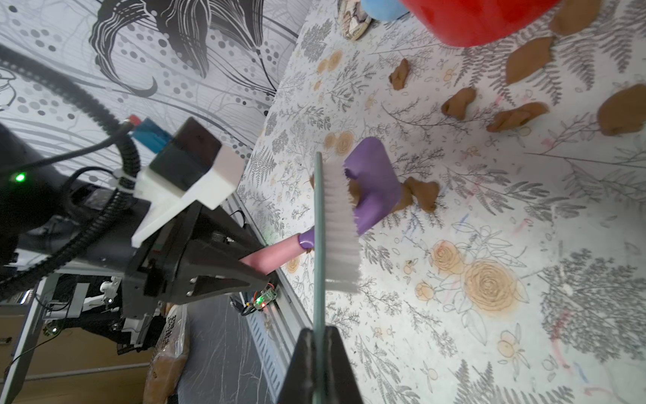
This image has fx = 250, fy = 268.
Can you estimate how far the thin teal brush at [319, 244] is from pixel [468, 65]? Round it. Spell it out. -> eleven inches
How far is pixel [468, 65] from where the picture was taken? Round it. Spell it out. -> eleven inches
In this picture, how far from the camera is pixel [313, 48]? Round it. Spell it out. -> twenty-two inches
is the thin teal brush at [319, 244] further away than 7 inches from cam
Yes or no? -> no
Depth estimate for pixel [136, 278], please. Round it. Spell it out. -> seven inches
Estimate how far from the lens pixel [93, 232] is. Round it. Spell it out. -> seven inches
